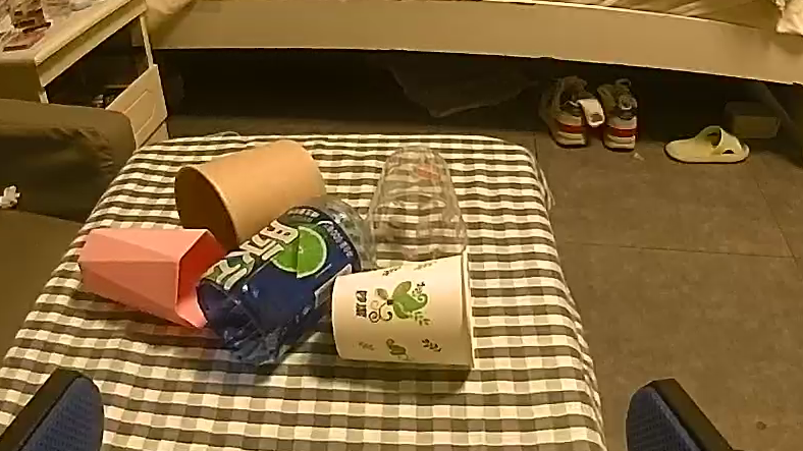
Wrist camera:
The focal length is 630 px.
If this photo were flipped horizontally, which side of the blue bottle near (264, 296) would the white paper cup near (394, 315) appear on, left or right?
left
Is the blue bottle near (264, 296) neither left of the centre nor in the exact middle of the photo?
no
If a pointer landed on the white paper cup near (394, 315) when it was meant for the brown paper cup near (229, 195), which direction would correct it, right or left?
left
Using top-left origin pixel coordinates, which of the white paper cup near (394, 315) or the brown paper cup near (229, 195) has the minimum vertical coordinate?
the brown paper cup
